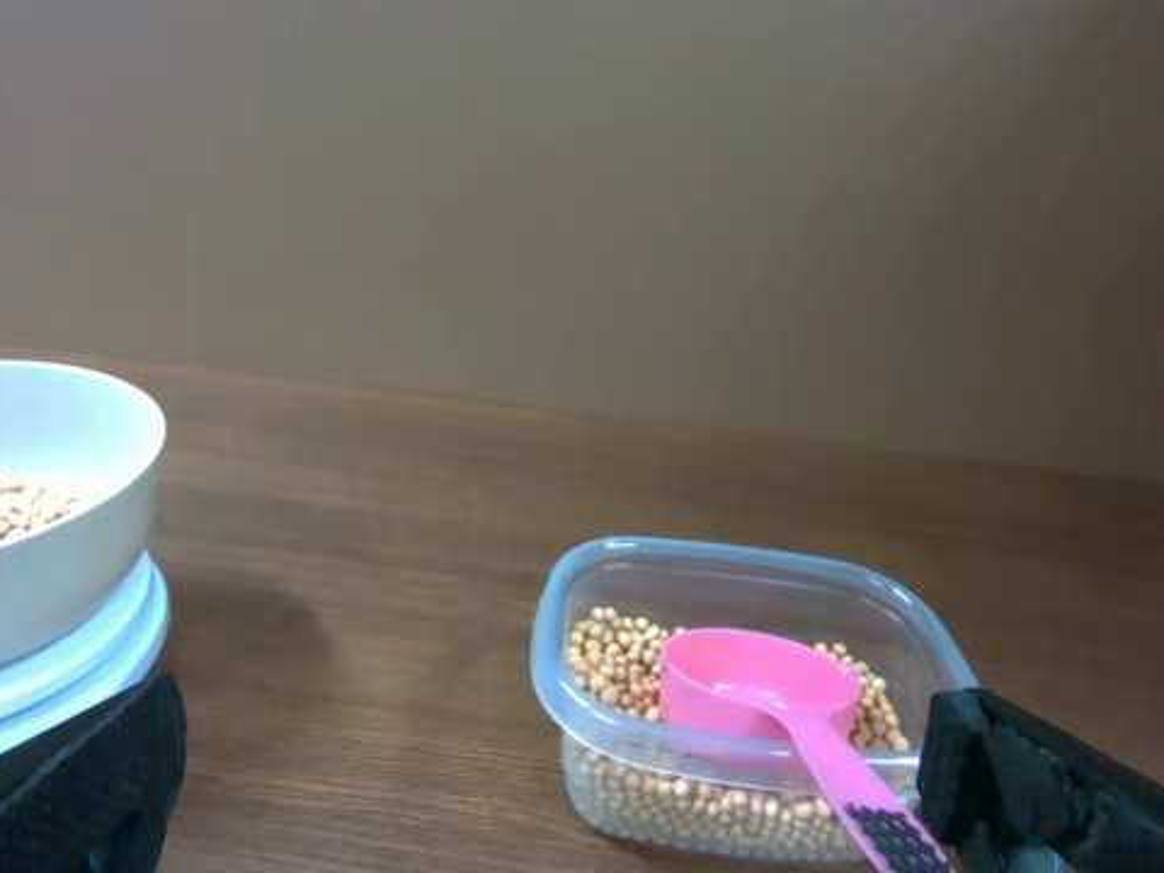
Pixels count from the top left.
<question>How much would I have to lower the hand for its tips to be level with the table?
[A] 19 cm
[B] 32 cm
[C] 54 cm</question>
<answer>[A] 19 cm</answer>
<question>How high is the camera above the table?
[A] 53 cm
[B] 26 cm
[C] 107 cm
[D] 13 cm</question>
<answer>[B] 26 cm</answer>
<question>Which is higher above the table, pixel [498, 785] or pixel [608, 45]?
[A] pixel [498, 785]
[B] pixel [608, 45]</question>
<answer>[B] pixel [608, 45]</answer>
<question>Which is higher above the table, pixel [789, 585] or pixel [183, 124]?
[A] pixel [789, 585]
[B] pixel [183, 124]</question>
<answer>[B] pixel [183, 124]</answer>
